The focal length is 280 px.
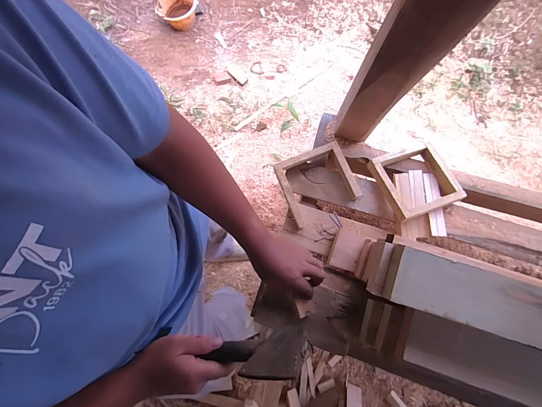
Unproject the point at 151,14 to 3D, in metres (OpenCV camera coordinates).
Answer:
(-0.801, -1.266, 1.874)

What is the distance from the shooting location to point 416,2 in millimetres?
307

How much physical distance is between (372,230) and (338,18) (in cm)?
181.0

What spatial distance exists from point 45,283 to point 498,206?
2.893 feet

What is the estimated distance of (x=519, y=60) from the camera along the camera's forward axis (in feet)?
5.921

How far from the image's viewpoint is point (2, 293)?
0.188m

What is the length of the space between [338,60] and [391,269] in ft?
6.103

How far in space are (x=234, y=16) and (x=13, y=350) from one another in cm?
219.6

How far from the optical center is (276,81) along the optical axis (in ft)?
6.088

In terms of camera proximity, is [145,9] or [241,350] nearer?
[241,350]

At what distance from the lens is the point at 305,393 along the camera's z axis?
46.15 inches

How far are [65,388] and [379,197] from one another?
598mm

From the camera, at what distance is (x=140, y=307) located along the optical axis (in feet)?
1.134

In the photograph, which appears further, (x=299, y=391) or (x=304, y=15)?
(x=304, y=15)

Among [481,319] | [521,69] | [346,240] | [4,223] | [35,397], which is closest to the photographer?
[4,223]

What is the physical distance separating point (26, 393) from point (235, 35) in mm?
2130

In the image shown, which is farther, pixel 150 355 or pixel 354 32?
pixel 354 32

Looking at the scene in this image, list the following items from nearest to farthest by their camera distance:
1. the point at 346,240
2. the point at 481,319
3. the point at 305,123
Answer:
the point at 481,319 < the point at 346,240 < the point at 305,123

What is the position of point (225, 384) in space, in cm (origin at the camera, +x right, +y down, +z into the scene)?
(-19.3, 77.0, 118.7)

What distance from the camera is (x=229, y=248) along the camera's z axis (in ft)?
4.162

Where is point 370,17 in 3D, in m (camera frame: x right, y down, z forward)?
(0.659, -1.227, 1.840)

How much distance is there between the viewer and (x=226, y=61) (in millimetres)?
1884

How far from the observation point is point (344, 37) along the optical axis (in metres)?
1.877
